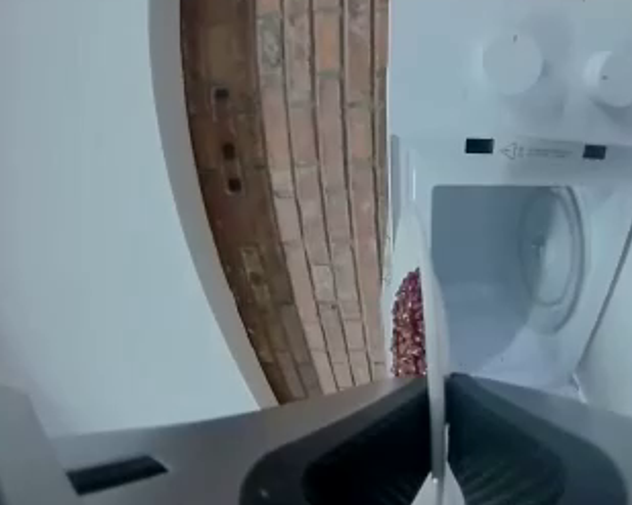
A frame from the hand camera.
Question: Which is further off, the plate at (434,385) or point (291,107)?
Answer: point (291,107)

Question: Give me the depth of point (608,23). [cm] Just the number.
Answer: 9.9

Question: Compute the norm of the vector from point (324,379) to point (377,330). [cm] Just the number.
Answer: 29.5

